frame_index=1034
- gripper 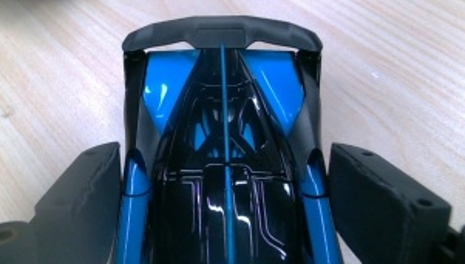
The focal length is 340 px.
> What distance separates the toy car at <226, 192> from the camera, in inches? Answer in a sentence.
The depth at the toy car at <226, 192> is 3.1 inches.
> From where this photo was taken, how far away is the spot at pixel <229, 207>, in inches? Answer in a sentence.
The spot at pixel <229, 207> is at a depth of 3.1 inches.
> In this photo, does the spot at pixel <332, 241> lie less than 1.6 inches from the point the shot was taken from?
No
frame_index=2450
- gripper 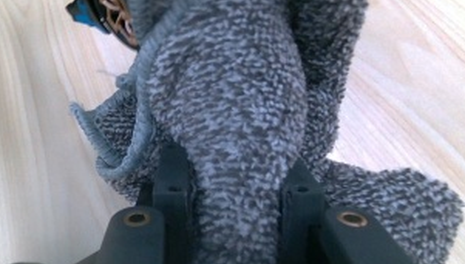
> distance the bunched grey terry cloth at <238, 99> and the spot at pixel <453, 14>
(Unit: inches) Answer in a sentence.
The distance of the bunched grey terry cloth at <238, 99> from the spot at pixel <453, 14> is about 6.3 inches.
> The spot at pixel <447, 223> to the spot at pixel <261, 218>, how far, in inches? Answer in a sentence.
Going straight from the spot at pixel <447, 223> to the spot at pixel <261, 218> covers 2.3 inches.
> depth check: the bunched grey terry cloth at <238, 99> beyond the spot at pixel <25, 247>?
No
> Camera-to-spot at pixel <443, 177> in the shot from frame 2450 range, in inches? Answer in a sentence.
The distance between the lens and the spot at pixel <443, 177> in the shot from frame 2450 is 5.7 inches.
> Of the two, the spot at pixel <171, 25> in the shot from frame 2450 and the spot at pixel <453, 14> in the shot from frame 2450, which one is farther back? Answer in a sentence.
Depth comparison of the spot at pixel <171, 25> in the shot from frame 2450 and the spot at pixel <453, 14> in the shot from frame 2450: the farther is the spot at pixel <453, 14> in the shot from frame 2450.
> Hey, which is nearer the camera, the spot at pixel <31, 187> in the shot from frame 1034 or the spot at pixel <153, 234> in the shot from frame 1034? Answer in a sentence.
For the spot at pixel <31, 187> in the shot from frame 1034 versus the spot at pixel <153, 234> in the shot from frame 1034, closer to the camera is the spot at pixel <153, 234> in the shot from frame 1034.
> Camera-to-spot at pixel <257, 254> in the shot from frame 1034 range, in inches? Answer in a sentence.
Seen from the camera, the spot at pixel <257, 254> in the shot from frame 1034 lies at a depth of 3.0 inches.
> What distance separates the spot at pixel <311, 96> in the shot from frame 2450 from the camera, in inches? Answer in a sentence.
The camera sees the spot at pixel <311, 96> in the shot from frame 2450 at a depth of 4.3 inches.
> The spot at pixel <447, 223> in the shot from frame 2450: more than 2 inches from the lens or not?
Yes
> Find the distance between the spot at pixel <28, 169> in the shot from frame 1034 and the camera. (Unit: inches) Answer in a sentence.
The spot at pixel <28, 169> in the shot from frame 1034 sits 4.8 inches from the camera.
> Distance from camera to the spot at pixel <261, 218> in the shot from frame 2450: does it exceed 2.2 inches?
Yes
